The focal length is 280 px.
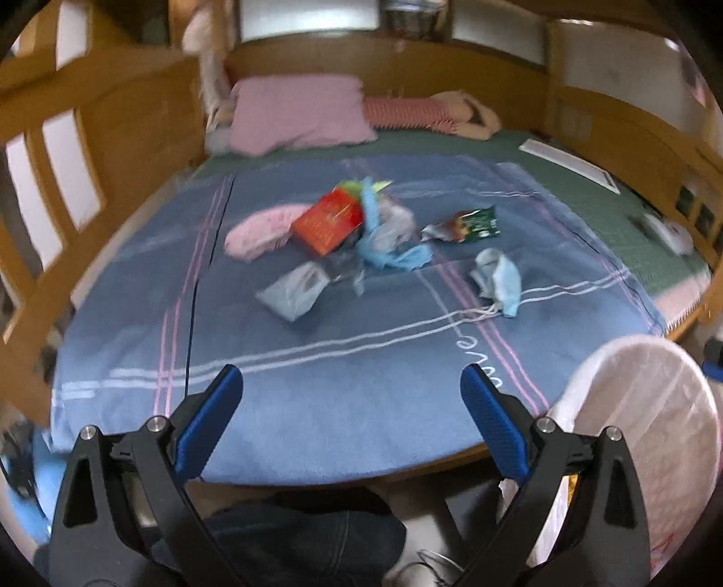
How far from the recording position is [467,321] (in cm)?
28.5

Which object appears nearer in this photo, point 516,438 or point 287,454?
point 516,438

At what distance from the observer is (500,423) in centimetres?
7.2

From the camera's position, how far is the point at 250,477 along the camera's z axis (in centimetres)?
18.8

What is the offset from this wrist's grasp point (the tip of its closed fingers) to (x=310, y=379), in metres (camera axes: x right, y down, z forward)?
(-0.036, 0.047, 0.113)

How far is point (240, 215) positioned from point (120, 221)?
0.299 metres

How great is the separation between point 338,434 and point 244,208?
1.453ft

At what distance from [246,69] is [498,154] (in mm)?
1243

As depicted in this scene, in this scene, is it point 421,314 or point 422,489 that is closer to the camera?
point 421,314

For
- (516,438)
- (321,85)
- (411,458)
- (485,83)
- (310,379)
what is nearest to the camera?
(516,438)

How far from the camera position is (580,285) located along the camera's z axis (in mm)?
315

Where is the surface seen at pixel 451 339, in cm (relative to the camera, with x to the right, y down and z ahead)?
(10.3, 5.0, 26.9)

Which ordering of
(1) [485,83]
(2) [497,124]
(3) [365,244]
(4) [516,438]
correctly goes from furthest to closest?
(1) [485,83] > (2) [497,124] > (3) [365,244] > (4) [516,438]

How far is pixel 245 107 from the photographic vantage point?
0.748 metres

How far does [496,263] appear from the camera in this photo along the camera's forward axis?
0.298m

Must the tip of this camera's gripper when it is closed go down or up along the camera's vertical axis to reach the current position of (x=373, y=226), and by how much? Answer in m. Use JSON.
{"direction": "up", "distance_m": 0.114}

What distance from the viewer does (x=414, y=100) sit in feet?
3.249

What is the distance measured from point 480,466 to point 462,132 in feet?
3.761

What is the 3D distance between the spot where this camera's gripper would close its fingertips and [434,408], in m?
0.134

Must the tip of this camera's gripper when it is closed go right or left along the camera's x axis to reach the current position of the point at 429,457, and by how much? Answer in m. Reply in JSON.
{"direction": "right", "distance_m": 0.065}

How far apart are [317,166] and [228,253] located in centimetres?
38.6

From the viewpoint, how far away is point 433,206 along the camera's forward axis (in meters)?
0.477

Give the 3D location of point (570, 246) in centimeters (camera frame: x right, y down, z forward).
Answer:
(40.2, -8.0, 38.6)

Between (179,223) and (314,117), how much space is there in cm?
59.3

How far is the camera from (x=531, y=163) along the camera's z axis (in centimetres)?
77.2

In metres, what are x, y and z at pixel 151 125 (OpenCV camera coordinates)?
(-0.542, -0.449, 0.508)

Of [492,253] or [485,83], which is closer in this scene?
[492,253]
